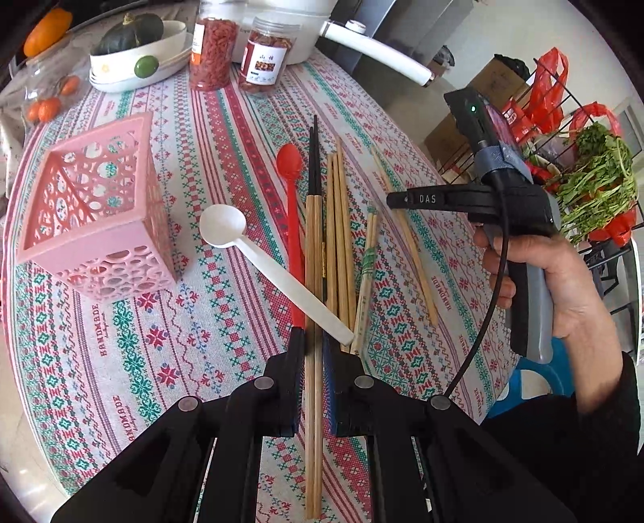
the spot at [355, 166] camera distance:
0.28 m
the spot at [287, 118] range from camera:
0.27 m
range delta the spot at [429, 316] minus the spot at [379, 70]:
-0.33 m
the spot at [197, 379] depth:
0.15 m
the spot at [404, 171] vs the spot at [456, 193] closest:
The spot at [456, 193]
